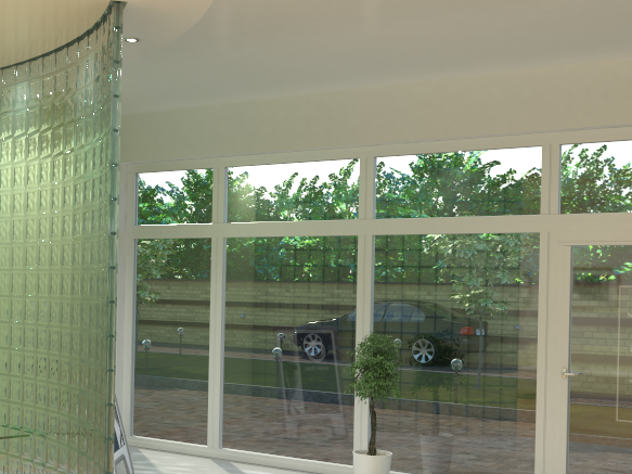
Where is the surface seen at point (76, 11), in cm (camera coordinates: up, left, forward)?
(136, 145, 580)

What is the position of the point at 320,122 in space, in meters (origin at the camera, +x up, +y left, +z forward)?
(1.05, -0.03, 8.92)

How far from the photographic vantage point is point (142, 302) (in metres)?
10.0

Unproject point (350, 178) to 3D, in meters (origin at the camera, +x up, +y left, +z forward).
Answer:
(0.53, -0.31, 8.87)

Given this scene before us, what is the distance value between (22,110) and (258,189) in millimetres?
2850

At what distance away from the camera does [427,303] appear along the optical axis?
27.6 ft

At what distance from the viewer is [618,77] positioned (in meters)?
7.62

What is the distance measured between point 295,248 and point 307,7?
3.28m

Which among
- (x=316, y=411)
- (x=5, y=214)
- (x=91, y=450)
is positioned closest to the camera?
(x=91, y=450)

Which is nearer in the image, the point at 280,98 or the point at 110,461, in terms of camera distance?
the point at 110,461

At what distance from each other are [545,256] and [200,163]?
11.9 feet

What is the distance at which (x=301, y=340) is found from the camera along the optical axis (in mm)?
9025

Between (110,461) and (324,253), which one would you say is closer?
(110,461)

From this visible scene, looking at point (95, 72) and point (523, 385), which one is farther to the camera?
point (523, 385)

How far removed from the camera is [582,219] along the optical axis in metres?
7.79

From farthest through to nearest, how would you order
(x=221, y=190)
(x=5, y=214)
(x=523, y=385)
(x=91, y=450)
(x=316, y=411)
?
(x=221, y=190) > (x=316, y=411) > (x=523, y=385) > (x=5, y=214) > (x=91, y=450)

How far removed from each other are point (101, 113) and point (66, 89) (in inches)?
32.5

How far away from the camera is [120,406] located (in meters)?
10.0

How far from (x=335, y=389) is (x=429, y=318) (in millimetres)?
1139

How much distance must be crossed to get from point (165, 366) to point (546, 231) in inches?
163

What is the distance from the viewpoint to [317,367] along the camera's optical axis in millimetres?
8926

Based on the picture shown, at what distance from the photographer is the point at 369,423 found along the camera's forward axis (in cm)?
863

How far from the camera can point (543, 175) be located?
26.2 feet
